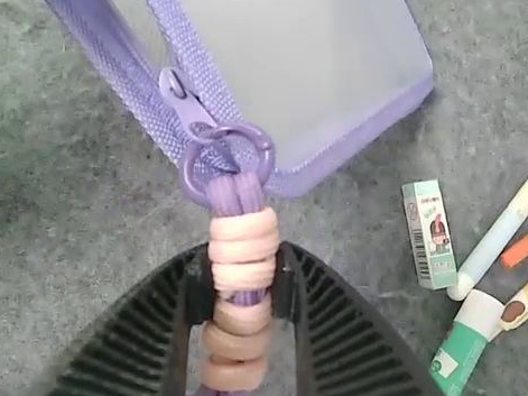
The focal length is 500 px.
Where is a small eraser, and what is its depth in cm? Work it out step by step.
Location: (429, 232)
Opposite edges: (419, 182), (440, 289)
Apparent size = √((440 − 419)² + (289 − 182)²) = 109 px
True size ≈ 6.0 cm
Distance from the camera = focal length × true size / apparent size = 500 × 6.0 / 109 = 27.5 cm
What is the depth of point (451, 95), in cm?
31.3
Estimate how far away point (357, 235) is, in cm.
28.8
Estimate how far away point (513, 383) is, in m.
0.284
